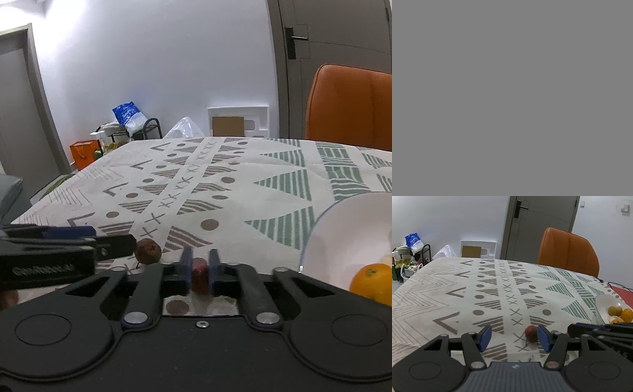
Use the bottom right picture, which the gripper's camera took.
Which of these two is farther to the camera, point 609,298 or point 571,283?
point 571,283

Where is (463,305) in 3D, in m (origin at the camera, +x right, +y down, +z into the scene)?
(-0.089, 0.021, 0.220)

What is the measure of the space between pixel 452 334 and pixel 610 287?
1.980 ft

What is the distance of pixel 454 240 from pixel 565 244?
1.375 meters

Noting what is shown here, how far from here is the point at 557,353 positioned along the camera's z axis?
0.227 feet

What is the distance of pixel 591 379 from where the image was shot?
0.134 feet

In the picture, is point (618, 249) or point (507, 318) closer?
point (507, 318)

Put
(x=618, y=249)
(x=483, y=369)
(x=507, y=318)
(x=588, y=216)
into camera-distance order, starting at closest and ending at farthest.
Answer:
(x=483, y=369) < (x=507, y=318) < (x=618, y=249) < (x=588, y=216)

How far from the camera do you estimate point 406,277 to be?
3.893 ft

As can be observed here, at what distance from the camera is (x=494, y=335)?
0.185m

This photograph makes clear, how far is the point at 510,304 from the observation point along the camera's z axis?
240 millimetres

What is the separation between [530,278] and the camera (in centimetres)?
35.5

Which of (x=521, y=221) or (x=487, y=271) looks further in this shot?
(x=521, y=221)

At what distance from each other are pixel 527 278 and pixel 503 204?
1.396m

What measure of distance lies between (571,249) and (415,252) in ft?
5.636

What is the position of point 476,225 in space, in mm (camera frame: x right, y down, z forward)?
(-458, -846, 1387)

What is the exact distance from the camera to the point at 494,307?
8.99 inches

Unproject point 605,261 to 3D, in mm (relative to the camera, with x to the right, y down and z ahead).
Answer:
(886, -317, 956)

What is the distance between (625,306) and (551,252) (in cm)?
47.4

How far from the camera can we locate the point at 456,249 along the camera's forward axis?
1515 millimetres

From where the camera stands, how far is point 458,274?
0.319 metres

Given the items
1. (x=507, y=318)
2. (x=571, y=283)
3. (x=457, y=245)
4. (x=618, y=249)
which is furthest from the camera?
(x=457, y=245)

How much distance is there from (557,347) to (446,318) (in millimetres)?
177
